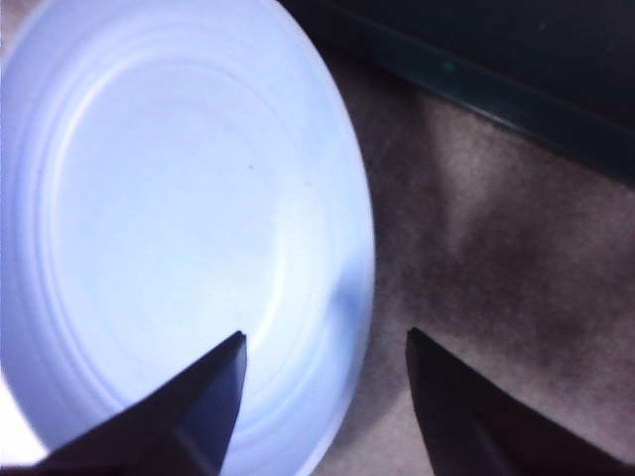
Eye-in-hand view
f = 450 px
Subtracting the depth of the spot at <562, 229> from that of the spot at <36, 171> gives 8.4 cm.
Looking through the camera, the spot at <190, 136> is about 16.8 cm away.
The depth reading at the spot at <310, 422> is 13.8 cm.
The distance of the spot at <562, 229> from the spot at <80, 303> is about 19.5 cm.
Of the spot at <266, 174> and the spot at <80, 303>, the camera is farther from the spot at <80, 303>.
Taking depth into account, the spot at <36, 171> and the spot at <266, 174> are 11.8 cm apart.
